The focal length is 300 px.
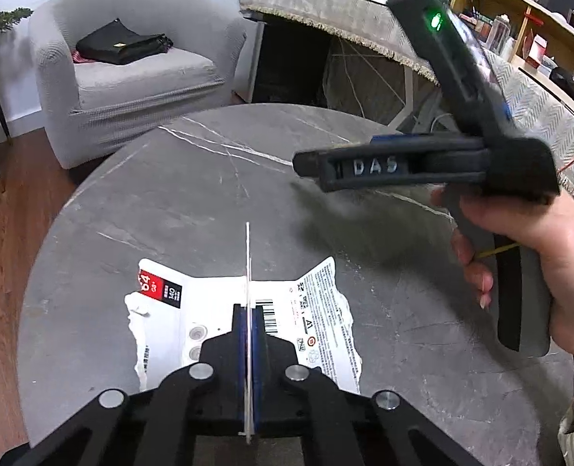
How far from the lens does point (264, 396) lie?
71 millimetres

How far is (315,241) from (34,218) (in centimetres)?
97.4

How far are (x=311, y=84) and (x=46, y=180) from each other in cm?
145.2

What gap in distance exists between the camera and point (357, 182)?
0.132 meters

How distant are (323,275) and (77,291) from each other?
0.130 meters

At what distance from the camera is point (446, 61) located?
0.107 m

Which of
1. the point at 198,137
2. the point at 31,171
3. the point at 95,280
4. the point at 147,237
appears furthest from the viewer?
the point at 31,171

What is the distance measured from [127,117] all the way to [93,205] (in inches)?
30.63

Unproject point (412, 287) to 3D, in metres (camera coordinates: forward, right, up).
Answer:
(0.182, 0.085, -0.036)

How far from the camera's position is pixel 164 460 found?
1.67 inches

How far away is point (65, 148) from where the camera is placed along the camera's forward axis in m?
0.684

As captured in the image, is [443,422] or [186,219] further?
[186,219]

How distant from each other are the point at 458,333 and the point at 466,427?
0.212 feet

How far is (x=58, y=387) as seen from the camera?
0.089 m

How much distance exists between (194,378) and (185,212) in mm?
126

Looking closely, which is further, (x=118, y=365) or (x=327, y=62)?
(x=327, y=62)

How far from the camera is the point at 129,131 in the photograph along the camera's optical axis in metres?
0.807

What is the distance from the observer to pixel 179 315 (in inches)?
5.02

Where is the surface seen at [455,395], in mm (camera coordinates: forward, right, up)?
(135, 105, -94)

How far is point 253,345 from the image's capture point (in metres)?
0.095

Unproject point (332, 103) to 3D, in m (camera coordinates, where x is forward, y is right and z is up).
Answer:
(1.590, 0.282, 0.754)

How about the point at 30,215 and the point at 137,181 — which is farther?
the point at 30,215

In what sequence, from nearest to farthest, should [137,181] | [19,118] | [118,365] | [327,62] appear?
[118,365] → [137,181] → [19,118] → [327,62]
